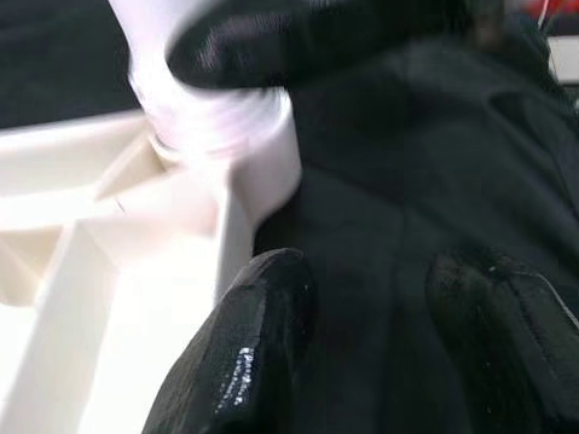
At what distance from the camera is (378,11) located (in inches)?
4.11

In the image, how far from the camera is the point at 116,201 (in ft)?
0.538

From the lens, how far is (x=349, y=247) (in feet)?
0.551

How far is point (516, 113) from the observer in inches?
7.78

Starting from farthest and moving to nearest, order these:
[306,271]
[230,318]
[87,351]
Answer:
1. [87,351]
2. [306,271]
3. [230,318]

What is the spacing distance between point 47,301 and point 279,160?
84 mm

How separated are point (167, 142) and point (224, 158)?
20 millimetres

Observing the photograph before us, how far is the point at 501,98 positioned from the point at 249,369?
186 mm

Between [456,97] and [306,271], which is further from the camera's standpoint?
[456,97]

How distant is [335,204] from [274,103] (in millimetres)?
44

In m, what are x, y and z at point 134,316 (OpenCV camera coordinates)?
(-0.051, 0.033, 0.167)

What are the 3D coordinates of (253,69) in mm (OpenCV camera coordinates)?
(-8, -34, 113)

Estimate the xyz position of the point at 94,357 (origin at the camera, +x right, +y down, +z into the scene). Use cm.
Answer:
(-6.1, 4.4, 15.9)

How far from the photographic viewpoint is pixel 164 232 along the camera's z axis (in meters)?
0.172

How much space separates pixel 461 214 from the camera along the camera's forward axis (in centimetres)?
17.0

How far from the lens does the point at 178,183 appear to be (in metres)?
0.161

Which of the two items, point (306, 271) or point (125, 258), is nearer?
point (306, 271)

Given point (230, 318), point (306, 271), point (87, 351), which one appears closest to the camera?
point (230, 318)

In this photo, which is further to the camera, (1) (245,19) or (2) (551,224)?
(2) (551,224)

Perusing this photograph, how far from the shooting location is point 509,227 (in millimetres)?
162

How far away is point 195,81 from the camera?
0.124 m

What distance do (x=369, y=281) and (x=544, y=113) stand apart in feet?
0.360

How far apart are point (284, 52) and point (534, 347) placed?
0.259 ft
